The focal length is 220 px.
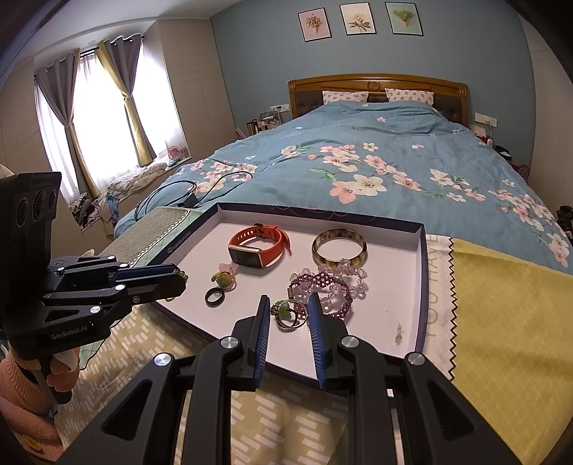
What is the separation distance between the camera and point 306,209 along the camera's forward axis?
0.912ft

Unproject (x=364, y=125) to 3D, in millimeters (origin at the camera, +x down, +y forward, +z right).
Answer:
(-719, 1089, 447)

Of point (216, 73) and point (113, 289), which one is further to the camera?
point (216, 73)

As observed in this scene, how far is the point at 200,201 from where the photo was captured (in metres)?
0.72

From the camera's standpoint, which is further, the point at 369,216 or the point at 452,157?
the point at 452,157

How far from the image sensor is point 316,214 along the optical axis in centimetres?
27.4

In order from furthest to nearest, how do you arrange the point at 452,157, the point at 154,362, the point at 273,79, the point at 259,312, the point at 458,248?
the point at 273,79 > the point at 452,157 > the point at 458,248 > the point at 259,312 > the point at 154,362

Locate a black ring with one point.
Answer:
(215,297)

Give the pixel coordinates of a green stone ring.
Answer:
(288, 313)

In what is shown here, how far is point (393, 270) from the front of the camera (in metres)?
0.21

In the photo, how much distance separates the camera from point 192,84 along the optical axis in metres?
1.88

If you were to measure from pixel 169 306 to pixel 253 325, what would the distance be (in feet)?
0.60

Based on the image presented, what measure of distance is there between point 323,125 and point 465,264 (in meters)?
1.43

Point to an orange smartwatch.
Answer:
(260, 247)

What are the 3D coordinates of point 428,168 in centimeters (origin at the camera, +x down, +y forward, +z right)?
(-28.5, 63.8, 50.6)

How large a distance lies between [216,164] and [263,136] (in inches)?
17.55

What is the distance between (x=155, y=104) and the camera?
184.1cm

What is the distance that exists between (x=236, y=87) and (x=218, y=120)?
1.654ft

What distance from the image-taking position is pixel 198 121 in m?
2.15

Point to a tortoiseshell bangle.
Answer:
(338,247)

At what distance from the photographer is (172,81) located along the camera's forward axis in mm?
1645
